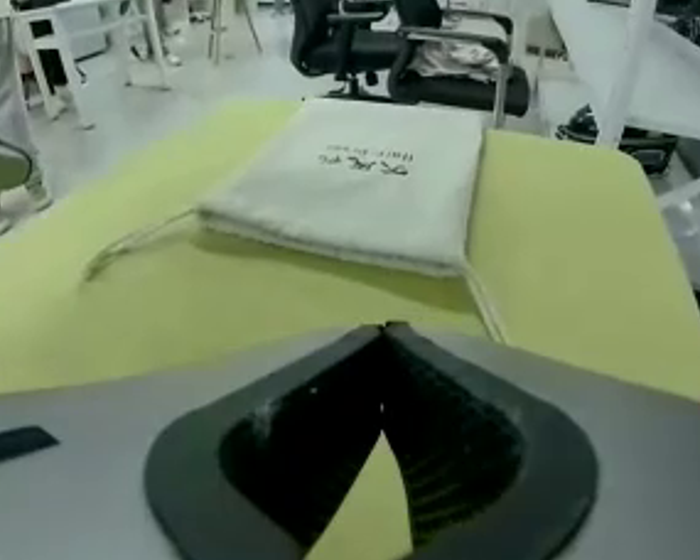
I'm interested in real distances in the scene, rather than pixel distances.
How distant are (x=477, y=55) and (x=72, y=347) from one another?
53.54 inches

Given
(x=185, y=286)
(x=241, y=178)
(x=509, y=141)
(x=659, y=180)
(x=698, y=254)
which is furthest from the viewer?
(x=659, y=180)

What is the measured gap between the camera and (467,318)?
0.26 metres

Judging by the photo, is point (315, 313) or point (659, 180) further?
point (659, 180)

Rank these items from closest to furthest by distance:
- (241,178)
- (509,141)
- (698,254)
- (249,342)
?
(249,342) < (241,178) < (509,141) < (698,254)

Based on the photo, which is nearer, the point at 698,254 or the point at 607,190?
the point at 607,190

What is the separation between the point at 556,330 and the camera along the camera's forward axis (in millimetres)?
245

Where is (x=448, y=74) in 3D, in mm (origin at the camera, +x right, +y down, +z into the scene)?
(349, -710, 1141)

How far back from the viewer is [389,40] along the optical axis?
144.8 centimetres

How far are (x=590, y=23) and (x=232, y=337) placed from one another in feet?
6.08

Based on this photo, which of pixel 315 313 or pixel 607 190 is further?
pixel 607 190

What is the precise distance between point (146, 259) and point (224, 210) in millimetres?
83

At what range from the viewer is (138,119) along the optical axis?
6.829ft

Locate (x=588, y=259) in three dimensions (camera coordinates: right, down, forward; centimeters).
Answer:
(19.8, -0.7, 28.1)

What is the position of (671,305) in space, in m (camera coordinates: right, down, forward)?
(0.241, 0.038, 0.237)

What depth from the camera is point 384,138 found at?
0.42 metres

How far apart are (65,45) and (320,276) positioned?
248.6cm

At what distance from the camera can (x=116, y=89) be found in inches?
98.50

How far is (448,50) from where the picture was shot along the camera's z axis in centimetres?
114.4

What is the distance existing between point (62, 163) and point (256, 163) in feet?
6.71

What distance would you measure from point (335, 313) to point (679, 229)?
1.21 metres

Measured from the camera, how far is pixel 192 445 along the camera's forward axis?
70 millimetres

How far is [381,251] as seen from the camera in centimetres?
29.0
